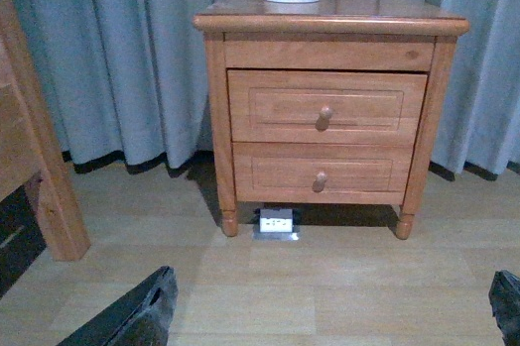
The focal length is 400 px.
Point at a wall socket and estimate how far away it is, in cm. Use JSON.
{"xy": [275, 220], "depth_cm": 93.7}
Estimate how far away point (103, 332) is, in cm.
7.5
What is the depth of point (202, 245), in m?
0.923
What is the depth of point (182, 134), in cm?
110.6
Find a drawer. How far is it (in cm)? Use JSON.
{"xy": [282, 106], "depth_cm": 75.0}
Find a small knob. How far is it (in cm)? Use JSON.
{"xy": [322, 177], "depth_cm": 82.2}
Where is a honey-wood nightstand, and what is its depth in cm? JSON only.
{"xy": [328, 88], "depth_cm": 73.3}
